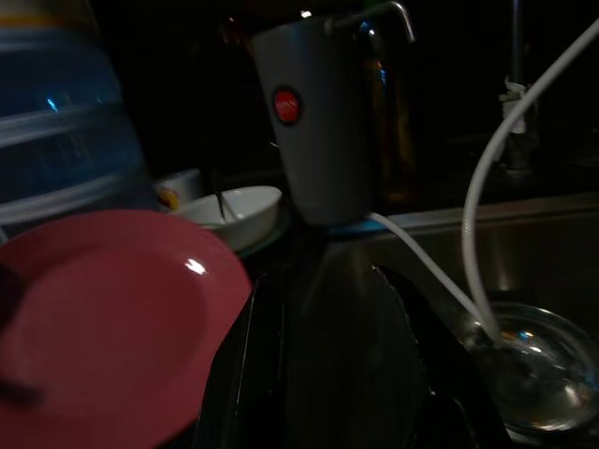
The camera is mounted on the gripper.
Give me the depth of the grey jug at (323, 123). [centimeters] Roughly is fine.

around 45 cm

Do you think the blue-and-white container at (56, 123) or the surface at (73, 259) is closer to the camera?

the surface at (73, 259)

Can you tell me which is farther away, the surface at (348, 104) or the surface at (56, 319)?

the surface at (348, 104)

How far does the camera sit from the surface at (369, 29) (centimeters)? Roughly is fine.

around 47 cm

In terms of distance from the camera, does the surface at (156, 393) exceed the surface at (562, 433)? Write 1 for yes and 0 for no.

0

Range to the surface at (330, 143) (centimeters)? Roughly is fine.

around 46 cm

How far is the grey jug at (323, 123) located from the surface at (562, 433) (centimeters)? Roughly is fine.

around 41 cm

